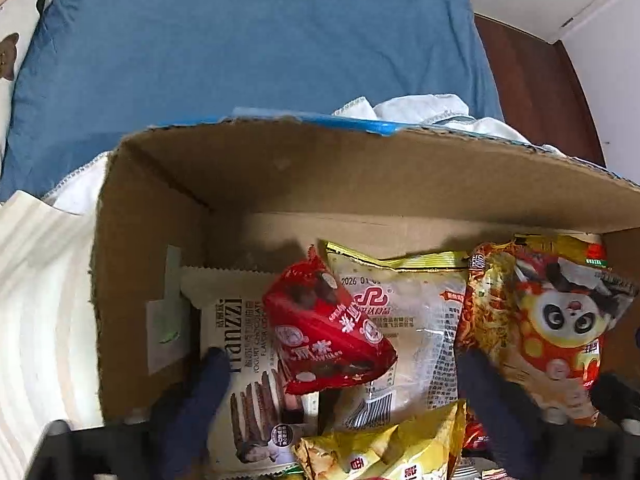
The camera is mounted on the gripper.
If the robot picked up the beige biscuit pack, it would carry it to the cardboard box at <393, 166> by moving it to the right in the frame.
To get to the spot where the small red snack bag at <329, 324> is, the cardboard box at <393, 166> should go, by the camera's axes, 2.2 cm to the left, 5.4 cm down and 0.9 cm forward.
